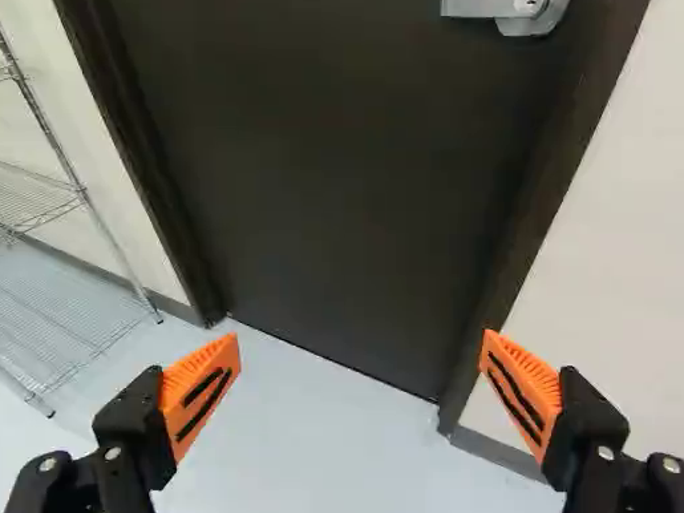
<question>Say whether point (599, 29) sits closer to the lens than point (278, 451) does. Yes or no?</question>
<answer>Yes</answer>
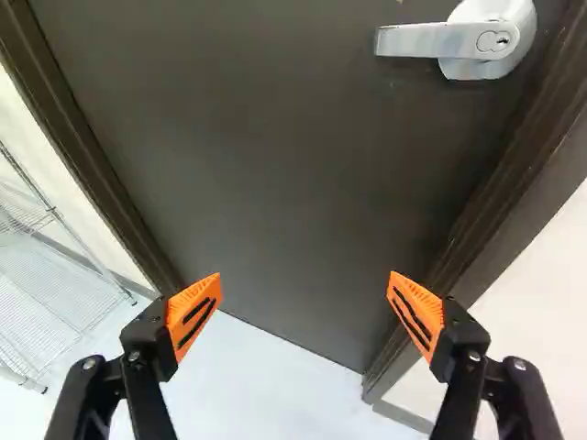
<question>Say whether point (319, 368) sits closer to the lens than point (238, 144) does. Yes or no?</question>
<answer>No</answer>
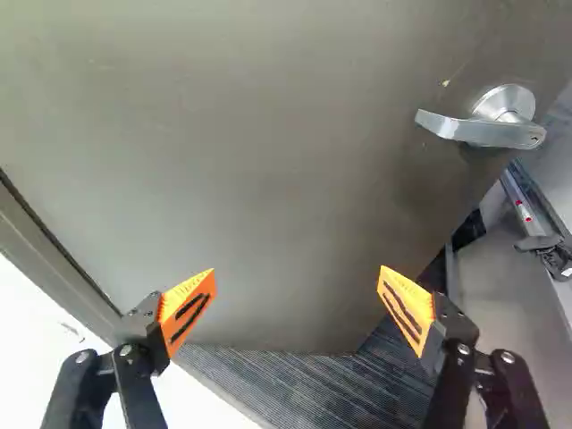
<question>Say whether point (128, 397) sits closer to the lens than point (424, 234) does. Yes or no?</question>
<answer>Yes</answer>
